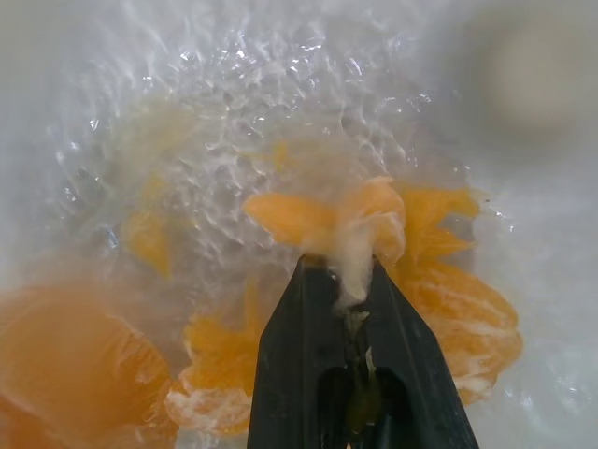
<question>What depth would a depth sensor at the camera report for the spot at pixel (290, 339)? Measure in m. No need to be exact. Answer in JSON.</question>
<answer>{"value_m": 0.07}</answer>
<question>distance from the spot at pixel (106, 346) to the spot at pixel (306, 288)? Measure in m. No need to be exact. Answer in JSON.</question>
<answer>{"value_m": 0.05}</answer>
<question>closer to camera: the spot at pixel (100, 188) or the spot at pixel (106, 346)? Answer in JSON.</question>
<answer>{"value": "spot at pixel (106, 346)"}</answer>
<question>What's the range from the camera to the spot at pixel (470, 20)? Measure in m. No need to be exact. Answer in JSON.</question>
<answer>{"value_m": 0.11}</answer>
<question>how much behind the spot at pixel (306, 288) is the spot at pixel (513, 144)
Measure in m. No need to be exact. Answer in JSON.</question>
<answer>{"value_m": 0.04}</answer>
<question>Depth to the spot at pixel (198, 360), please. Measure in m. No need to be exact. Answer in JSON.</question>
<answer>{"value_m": 0.09}</answer>
